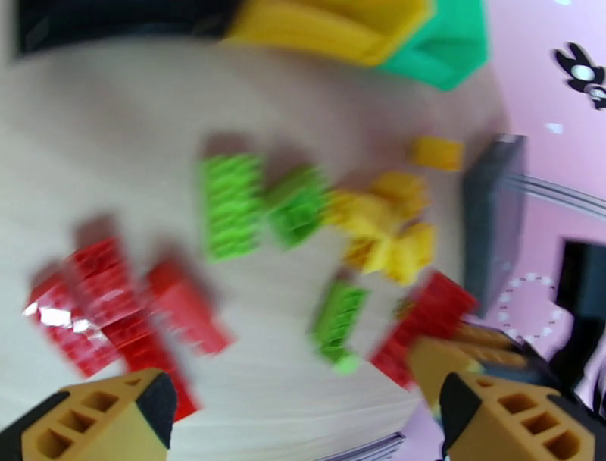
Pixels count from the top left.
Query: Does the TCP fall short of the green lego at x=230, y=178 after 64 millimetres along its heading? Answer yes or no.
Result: yes
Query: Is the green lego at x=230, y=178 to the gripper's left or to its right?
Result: left
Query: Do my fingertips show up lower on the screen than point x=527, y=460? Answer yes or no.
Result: no
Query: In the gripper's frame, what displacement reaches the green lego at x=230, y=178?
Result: left by 45 millimetres / up by 31 millimetres / forward by 118 millimetres
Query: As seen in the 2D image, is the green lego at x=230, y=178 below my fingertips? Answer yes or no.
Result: no
